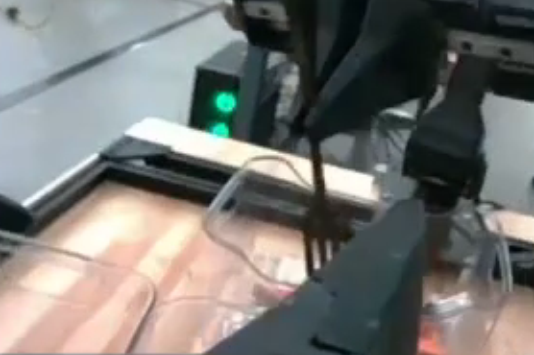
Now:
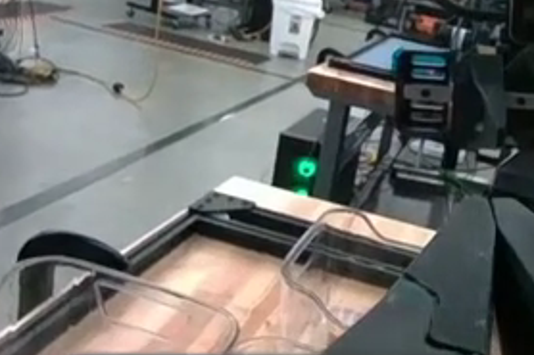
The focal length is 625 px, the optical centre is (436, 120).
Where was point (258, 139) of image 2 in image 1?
[173, 70]
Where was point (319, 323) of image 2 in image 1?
[243, 276]
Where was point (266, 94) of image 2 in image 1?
[179, 23]
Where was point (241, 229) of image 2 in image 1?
[157, 175]
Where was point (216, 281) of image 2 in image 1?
[132, 231]
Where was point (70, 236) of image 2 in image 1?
out of view
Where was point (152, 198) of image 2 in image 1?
[58, 133]
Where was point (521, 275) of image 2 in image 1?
on the gripper
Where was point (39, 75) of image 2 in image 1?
out of view
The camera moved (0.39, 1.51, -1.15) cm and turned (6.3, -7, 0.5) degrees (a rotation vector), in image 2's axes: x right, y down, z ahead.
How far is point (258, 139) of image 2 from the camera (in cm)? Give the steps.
In image 1: (173, 70)
Lens distortion: small
Without the rotation = (173, 70) rotated by (-6.3, 7, -0.5) degrees = (259, 141)
Shift in y = 141 - 139 = 2 px, too small to triangulate
Depth by eye ≈ 360.4 cm
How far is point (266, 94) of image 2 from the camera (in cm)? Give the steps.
In image 1: (179, 23)
Lens distortion: small
Without the rotation = (179, 23) rotated by (-6.3, 7, -0.5) degrees = (266, 97)
Shift in y = 97 - 94 = 3 px, too small to triangulate
Depth by eye ≈ 450.2 cm
